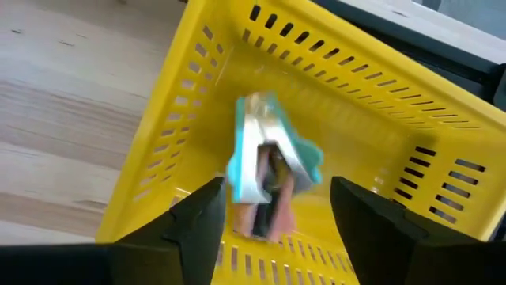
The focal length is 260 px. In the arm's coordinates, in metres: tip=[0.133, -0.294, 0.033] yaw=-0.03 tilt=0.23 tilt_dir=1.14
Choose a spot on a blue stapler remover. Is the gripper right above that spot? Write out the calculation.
Blue stapler remover: at (264, 127)
Where the gripper would land: (277, 179)
Gap right in the picture ≈ -0.007 m
Gap up in the picture ≈ 0.024 m
Picture right, in the arm's axes = (cos(yaw), sin(yaw)) = (cos(-0.03), sin(-0.03)) = (1.000, -0.030)
Picture up, in the arm's axes = (-sin(yaw), cos(yaw)) = (0.030, 1.000)
Move = gap right × picture right + gap up × picture up = -0.007 × (1.000, -0.030) + 0.024 × (0.030, 1.000) = (-0.006, 0.024) m
Target = tip + move = (0.133, -0.294) + (-0.006, 0.024) = (0.127, -0.270) m
Length of the move = √((-0.006)² + 0.024²) = 0.025 m
Lined up (within 0.02 m)? 0.025 ≥ 0.02, so no
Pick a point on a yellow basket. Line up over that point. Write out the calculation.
Yellow basket: at (408, 134)
Where the gripper would land: (277, 179)
Gap right in the picture ≈ 0.089 m
Gap up in the picture ≈ 0.017 m
Picture right, in the arm's axes = (cos(yaw), sin(yaw)) = (cos(-0.03), sin(-0.03)) = (1.000, -0.030)
Picture up, in the arm's axes = (-sin(yaw), cos(yaw)) = (0.030, 1.000)
Move = gap right × picture right + gap up × picture up = 0.089 × (1.000, -0.030) + 0.017 × (0.030, 1.000) = (0.090, 0.014) m
Target = tip + move = (0.133, -0.294) + (0.090, 0.014) = (0.223, -0.280) m
Length of the move = √(0.090² + 0.014²) = 0.091 m
Lined up to begin with (within 0.02 m)? 0.091 ≥ 0.02, so no
